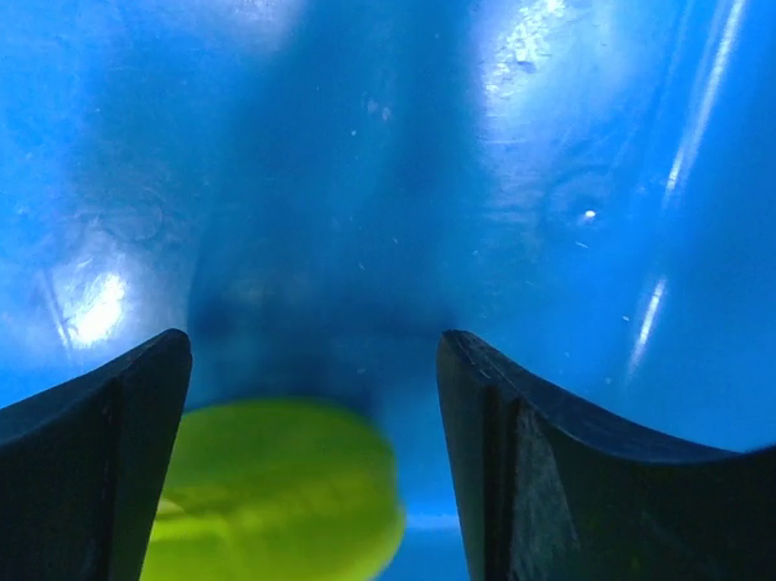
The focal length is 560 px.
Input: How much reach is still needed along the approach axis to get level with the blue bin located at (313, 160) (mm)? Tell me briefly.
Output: 22 mm in the pointing direction.
